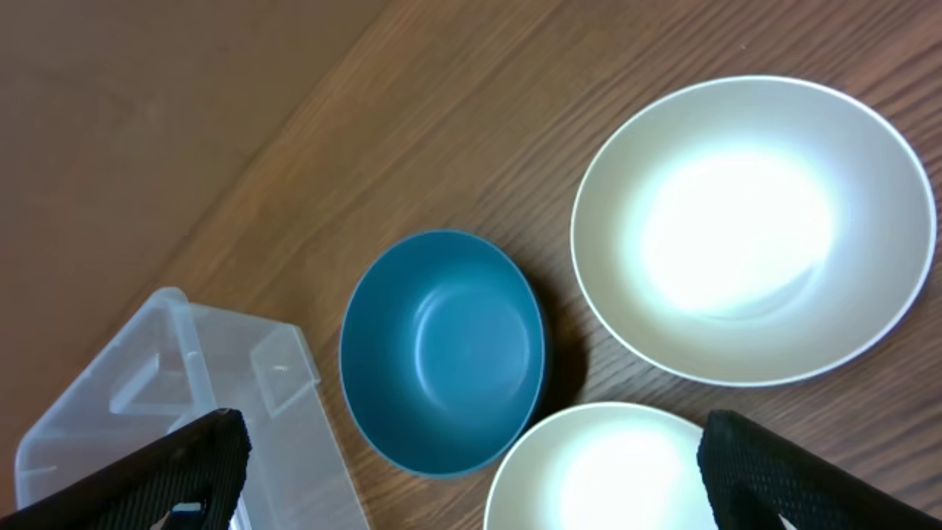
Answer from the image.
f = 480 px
> how far sideways is the bowl near (754, 214) from the tool tip
17.7 cm right
> Along the line the hand is pointing, how far ahead of the fingertips does the bowl near (754, 214) lie?
20.9 cm
